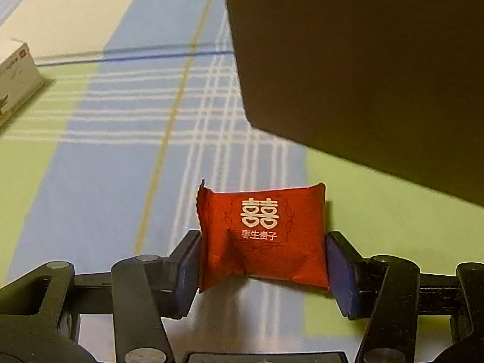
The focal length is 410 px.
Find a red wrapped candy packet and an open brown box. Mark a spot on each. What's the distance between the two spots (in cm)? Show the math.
Red wrapped candy packet: at (262, 234), depth ≈ 13.3 cm
Open brown box: at (455, 50), depth ≈ 12.5 cm
Offset across the image ≈ 9.0 cm
Depth offset = 13.3 − 12.5 = 0.8 cm
Total distance = √(offset across the image² + depth offset²) = √(9.0² + 0.8²) = 9.0 cm
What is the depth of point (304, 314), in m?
0.153
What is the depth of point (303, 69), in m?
0.169
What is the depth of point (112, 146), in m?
0.220
